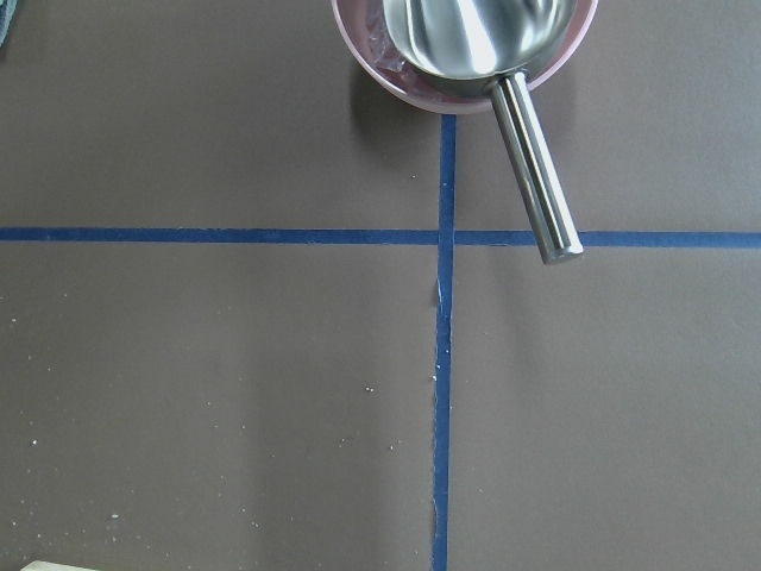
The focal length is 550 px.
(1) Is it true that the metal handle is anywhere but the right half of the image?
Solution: no
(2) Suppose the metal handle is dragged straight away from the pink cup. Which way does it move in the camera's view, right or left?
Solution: right
